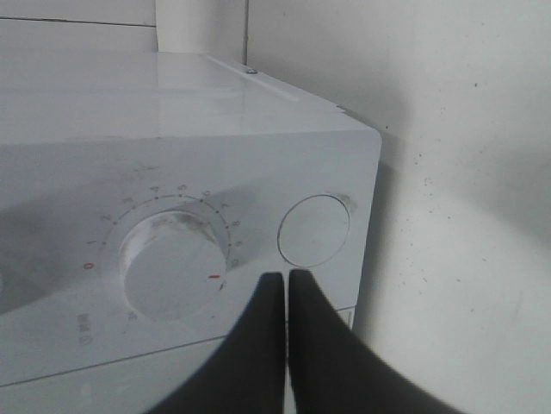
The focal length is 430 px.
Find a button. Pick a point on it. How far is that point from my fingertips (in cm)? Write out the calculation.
Where the fingertips would meet: at (276, 302), depth ≈ 12.0 cm
Button: at (313, 230), depth ≈ 18.6 cm
Forward = object depth - fingertip depth = 18.6 - 12.0 = 6.6 cm
Right of the fingertips ≈ 1.6 cm
Down from the fingertips ≈ -1.4 cm
Straight-line distance = sqrt(forward^2 + right^2 + down^2) = sqrt(6.6^2 + 1.6^2 + (-1.4)^2) = 6.9 cm
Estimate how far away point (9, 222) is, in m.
0.141
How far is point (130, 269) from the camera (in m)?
0.145
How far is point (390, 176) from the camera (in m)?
0.205
